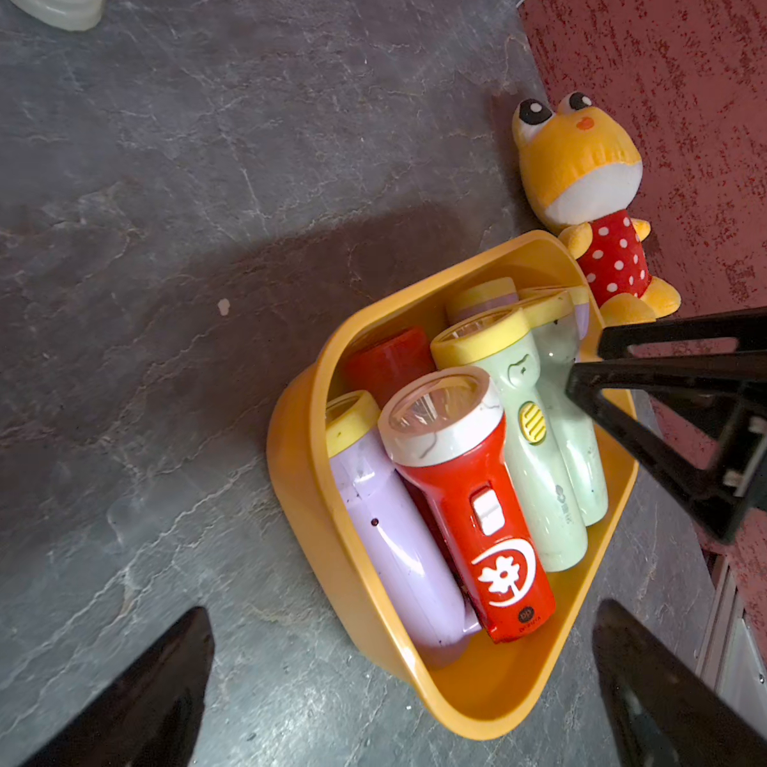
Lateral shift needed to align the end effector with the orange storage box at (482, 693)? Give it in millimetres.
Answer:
That's 33 millimetres right.
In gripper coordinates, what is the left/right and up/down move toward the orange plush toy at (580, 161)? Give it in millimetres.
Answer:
Go 143 millimetres right and 79 millimetres up.
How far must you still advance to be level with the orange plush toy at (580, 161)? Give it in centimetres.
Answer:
32.0 centimetres forward.
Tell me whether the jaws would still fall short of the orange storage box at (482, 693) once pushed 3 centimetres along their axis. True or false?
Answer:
true
